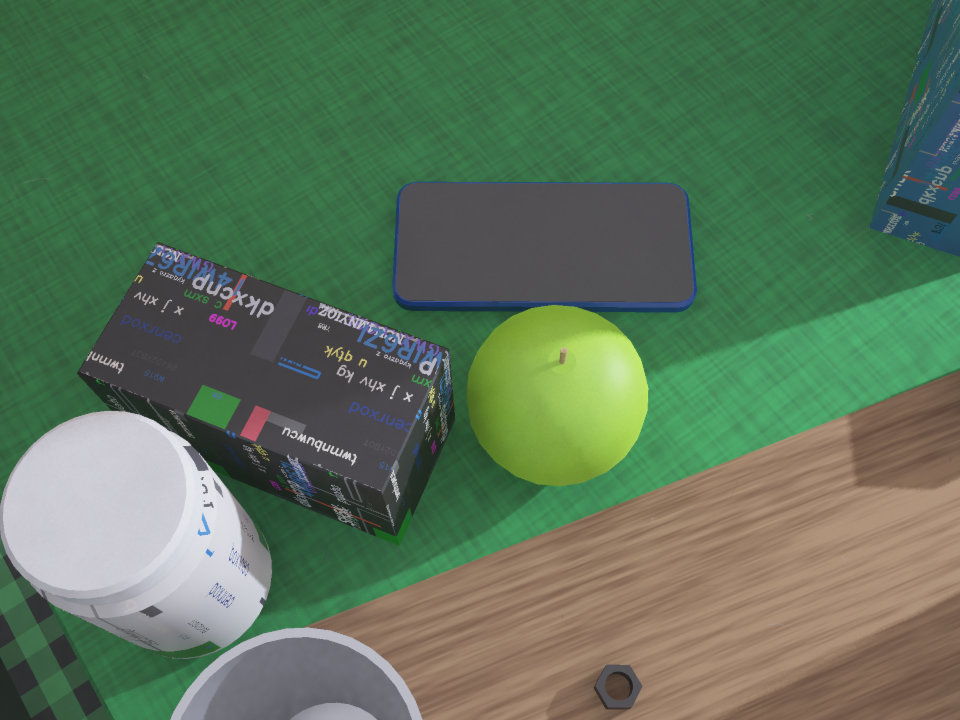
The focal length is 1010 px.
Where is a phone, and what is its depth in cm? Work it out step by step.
Position in the image: (543, 246)
Opposite edges: (394, 247), (692, 247)
Span in pixels = 692 - 394 = 298 px
Physical span ≈ 14.1 cm
Distance from the camera = focal length × physical span / span in pixels = 1010 × 14.1 / 298 = 47.8 cm
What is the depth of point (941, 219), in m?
0.465
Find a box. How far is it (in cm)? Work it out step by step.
Position in the image: (279, 389)
Opposite edges: (109, 320), (439, 453)
Span in pixels = √((439 - 109)² + (453 - 320)²) = 356 px
Physical span ≈ 14.2 cm
Distance from the camera = focal length × physical span / span in pixels = 1010 × 14.2 / 356 = 40.3 cm
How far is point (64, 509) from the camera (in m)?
0.313
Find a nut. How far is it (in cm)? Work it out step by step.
Position in the image: (630, 678)
Opposite edges: (606, 708), (629, 665)
Span in pixels = √((629 - 606)² + (708 - 665)²) = 49 px
Physical span ≈ 1.9 cm
Distance from the camera = focal length × physical span / span in pixels = 1010 × 1.9 / 49 = 39.2 cm
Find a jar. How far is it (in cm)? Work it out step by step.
Position in the image: (135, 535)
Opposite edges: (66, 610), (209, 467)
Span in pixels = √((209 - 66)² + (610 - 467)²) = 202 px
Physical span ≈ 6.2 cm
Distance from the camera = focal length × physical span / span in pixels = 1010 × 6.2 / 202 = 31.0 cm
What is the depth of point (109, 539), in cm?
30.9
